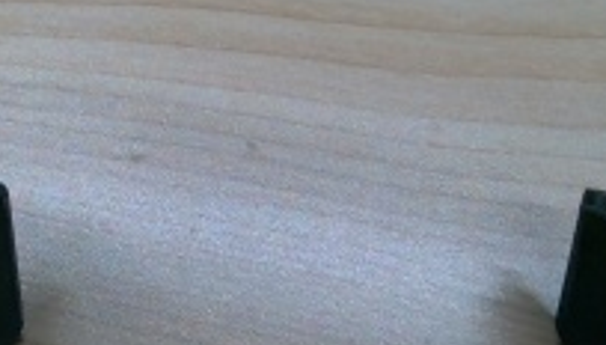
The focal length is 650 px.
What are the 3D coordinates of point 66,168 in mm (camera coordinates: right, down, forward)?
(-41, -1, 108)

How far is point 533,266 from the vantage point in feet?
0.353

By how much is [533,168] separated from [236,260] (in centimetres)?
5.4

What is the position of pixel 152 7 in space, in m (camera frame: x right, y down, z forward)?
(-0.030, -0.033, 0.127)

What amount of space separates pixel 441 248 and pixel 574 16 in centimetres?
6.0

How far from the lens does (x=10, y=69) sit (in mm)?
117

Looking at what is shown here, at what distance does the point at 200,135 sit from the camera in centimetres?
11.4

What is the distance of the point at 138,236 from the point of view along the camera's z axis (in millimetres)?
103

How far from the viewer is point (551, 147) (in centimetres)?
11.9

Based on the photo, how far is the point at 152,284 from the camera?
10.0cm

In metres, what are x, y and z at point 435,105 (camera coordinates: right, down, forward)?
(0.024, -0.012, 0.121)

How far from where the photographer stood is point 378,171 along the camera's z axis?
0.373 ft

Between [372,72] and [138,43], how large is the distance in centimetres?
4.5

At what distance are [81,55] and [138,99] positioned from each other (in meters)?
0.015

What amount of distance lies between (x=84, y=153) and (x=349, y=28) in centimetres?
5.6

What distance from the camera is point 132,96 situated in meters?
0.116

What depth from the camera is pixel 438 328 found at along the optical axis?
101mm
